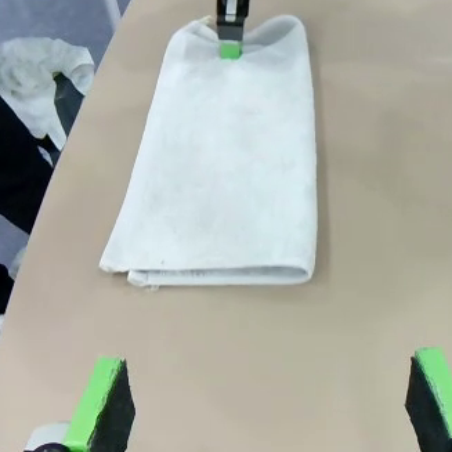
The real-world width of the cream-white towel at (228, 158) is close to 17 centimeters.
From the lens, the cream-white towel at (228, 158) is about 47 centimeters away.
